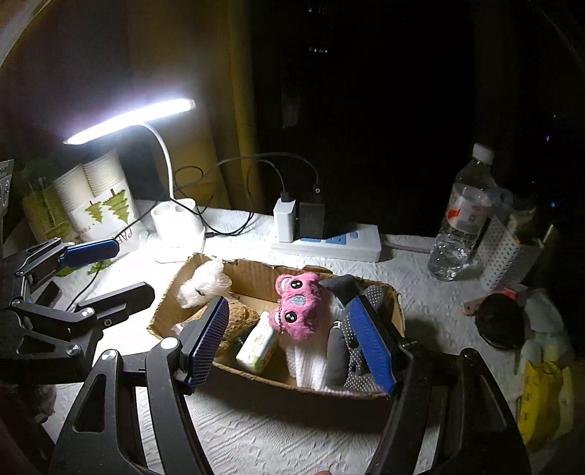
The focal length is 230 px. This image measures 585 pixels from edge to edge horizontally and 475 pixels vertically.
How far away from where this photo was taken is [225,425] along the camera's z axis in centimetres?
18.0

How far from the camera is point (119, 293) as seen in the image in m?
0.10

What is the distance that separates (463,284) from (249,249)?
39.1 cm

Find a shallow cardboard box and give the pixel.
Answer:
[278, 380]

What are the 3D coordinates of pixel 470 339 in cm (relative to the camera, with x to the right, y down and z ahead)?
(26.4, 14.8, 22.4)

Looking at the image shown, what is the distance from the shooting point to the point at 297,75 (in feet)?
1.10

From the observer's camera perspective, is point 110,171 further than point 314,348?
Yes

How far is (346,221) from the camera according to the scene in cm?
40.7

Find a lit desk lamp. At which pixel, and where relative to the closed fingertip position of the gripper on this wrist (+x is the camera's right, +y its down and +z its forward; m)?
[176, 234], offset (-0.215, -0.044, 0.256)

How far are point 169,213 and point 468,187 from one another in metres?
0.48

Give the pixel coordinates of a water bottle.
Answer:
(461, 219)

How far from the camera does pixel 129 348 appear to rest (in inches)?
9.30

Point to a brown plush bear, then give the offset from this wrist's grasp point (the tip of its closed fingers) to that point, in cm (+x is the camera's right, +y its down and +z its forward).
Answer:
[238, 322], offset (-5.5, 5.1, 8.9)

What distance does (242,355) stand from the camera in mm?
201

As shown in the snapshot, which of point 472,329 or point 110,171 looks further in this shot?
point 110,171

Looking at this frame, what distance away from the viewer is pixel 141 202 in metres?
0.50

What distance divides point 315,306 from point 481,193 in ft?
0.87

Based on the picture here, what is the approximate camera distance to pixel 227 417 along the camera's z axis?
0.19 meters

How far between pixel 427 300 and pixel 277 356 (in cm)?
23.8

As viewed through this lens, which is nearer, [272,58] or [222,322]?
[222,322]

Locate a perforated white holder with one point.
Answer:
[508, 256]

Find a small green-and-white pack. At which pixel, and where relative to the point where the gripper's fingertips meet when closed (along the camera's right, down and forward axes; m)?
(258, 345), offset (-0.034, 0.074, 0.081)

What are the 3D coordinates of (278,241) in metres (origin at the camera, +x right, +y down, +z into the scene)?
(-0.020, 0.005, 0.371)
